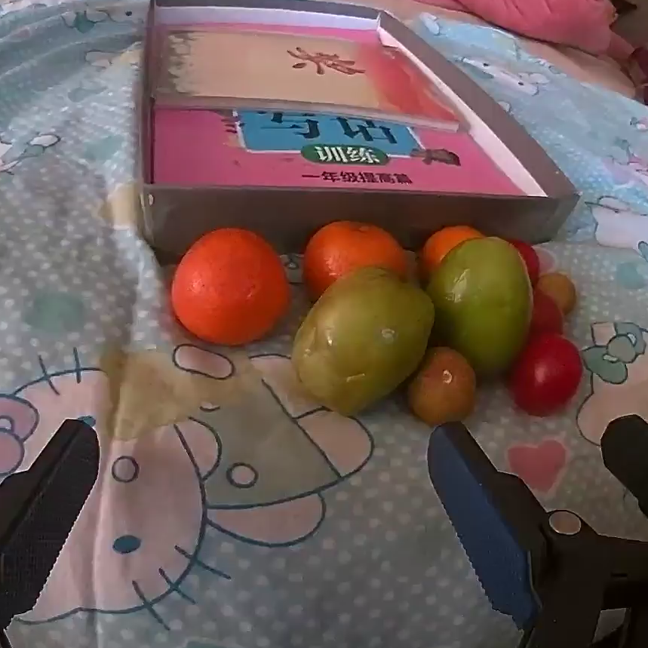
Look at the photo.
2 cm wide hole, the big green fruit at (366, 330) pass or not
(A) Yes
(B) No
B

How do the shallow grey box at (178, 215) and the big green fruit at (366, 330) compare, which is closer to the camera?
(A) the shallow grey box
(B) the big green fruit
B

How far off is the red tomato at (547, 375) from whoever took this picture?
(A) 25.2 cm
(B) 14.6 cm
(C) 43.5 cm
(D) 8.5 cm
B

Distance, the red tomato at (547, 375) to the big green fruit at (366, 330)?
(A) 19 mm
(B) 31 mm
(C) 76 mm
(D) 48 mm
C

